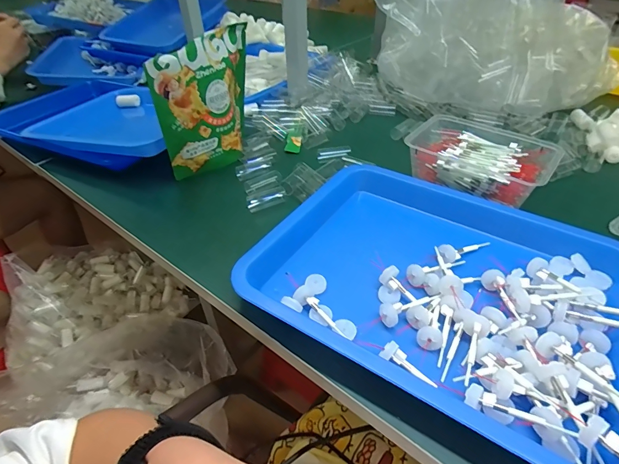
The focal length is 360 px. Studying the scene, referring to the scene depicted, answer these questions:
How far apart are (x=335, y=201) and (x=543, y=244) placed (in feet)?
0.800

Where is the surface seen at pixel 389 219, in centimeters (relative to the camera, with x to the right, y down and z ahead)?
(11.0, -1.8, 50.3)

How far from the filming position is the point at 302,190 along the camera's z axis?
1.602 feet

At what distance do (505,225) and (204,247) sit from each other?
0.365m

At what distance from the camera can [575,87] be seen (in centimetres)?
61.4

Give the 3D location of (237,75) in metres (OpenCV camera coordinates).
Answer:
(-0.105, -0.229, 0.532)

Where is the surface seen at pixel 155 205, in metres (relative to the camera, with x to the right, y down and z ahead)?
(-0.204, -0.035, 0.483)

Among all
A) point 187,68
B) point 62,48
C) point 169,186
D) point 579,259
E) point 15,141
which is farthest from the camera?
point 62,48

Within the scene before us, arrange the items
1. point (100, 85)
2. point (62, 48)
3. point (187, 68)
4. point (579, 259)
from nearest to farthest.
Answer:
point (579, 259)
point (187, 68)
point (100, 85)
point (62, 48)

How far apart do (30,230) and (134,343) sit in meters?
0.510

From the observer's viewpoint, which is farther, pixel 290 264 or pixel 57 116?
pixel 57 116

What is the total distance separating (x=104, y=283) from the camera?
833mm

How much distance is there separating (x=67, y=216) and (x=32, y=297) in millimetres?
362

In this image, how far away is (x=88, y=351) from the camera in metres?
0.788

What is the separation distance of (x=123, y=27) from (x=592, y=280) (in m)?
1.070

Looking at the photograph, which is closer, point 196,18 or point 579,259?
point 579,259

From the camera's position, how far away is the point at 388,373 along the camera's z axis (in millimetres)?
287

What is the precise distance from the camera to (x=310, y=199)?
0.427 m

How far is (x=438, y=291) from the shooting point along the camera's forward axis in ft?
1.118

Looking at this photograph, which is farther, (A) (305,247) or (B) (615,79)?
(B) (615,79)

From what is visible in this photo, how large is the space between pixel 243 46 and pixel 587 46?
54.4 cm

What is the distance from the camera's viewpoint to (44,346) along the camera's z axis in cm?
76.3

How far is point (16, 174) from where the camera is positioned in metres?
0.930
